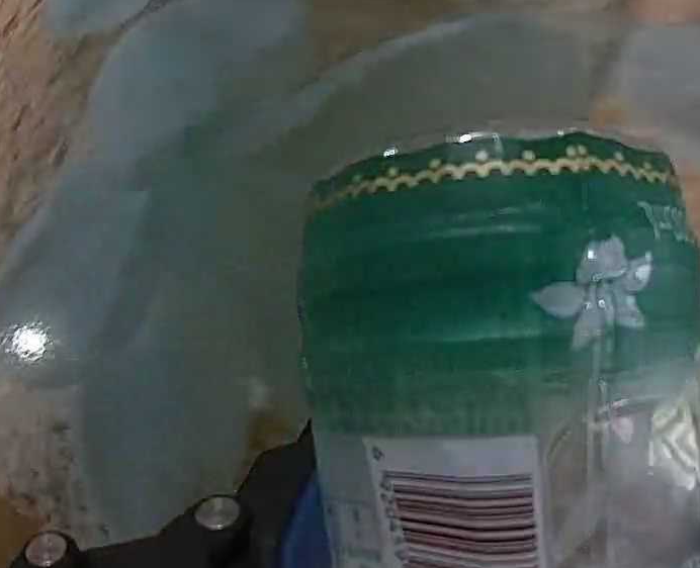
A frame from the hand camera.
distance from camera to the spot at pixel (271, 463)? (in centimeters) 9.4 cm.
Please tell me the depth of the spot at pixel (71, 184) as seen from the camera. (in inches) 8.0 in.
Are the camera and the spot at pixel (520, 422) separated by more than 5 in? No.
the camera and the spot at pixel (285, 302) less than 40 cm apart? Yes.
